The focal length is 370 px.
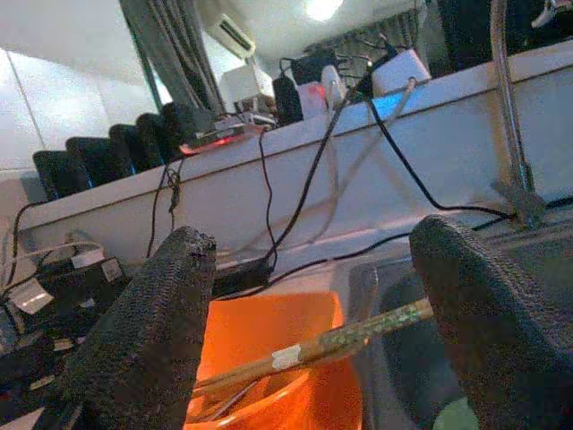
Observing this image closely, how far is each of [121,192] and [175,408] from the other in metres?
0.648

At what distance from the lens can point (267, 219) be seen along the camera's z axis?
1.977 feet

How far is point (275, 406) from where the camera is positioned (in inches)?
8.21

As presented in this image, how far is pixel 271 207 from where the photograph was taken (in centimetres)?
59.8

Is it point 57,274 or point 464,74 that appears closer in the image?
point 464,74

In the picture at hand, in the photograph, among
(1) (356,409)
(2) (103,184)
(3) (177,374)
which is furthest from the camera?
(2) (103,184)

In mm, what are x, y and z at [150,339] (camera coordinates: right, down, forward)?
(-25, 22, 65)

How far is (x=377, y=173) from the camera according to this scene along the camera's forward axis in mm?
560

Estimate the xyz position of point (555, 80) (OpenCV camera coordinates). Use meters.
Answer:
(0.371, -0.194, 0.501)

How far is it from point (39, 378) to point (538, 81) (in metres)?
0.751

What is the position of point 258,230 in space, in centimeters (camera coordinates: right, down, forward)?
(-5.3, 2.1, 61.2)

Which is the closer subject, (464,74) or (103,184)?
(464,74)

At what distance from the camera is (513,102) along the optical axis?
1.533 ft

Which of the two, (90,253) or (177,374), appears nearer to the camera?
(177,374)

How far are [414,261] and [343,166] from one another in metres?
0.470

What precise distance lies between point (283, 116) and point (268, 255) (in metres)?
0.243

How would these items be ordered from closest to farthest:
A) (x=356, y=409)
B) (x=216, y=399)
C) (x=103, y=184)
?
(x=356, y=409) → (x=216, y=399) → (x=103, y=184)

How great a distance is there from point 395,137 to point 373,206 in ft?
0.363

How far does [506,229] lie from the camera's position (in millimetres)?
510

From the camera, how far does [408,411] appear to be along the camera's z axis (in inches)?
10.08

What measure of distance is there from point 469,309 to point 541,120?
569mm

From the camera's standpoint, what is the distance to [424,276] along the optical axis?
0.320 feet

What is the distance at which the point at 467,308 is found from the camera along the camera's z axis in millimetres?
76
